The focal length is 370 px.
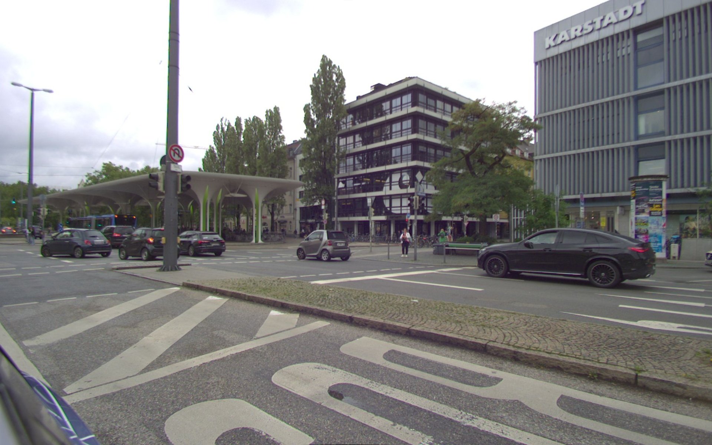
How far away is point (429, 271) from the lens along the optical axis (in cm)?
1394

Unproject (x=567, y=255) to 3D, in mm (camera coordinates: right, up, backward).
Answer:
(6095, -938, -10382)

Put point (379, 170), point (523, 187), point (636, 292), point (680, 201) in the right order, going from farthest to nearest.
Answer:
point (379, 170)
point (680, 201)
point (523, 187)
point (636, 292)

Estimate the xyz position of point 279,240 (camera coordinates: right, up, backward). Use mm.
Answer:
(-8972, -2378, -46604)

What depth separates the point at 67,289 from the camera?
344 inches

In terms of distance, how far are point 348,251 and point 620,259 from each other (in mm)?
10818

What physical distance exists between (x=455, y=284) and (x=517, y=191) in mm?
12611

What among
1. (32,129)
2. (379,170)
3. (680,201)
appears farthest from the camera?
(379,170)

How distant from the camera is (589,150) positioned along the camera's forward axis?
106 ft

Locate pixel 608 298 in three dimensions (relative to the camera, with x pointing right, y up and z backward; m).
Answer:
(5.58, -1.62, -8.00)

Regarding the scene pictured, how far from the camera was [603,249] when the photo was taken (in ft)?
32.5

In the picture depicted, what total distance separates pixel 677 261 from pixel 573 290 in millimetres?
2508

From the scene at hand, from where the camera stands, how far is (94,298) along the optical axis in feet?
25.0

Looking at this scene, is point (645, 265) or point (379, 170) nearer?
point (645, 265)

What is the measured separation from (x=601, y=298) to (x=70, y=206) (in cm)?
8826

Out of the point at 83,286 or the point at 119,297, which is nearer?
the point at 119,297

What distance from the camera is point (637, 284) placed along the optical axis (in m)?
9.22

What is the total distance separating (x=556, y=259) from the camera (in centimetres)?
1052

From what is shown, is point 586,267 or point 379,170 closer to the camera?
point 586,267

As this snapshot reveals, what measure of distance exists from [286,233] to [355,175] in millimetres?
25673

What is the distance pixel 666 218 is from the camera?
57.2ft

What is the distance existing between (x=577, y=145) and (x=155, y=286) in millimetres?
35898

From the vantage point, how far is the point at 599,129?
32.4 m
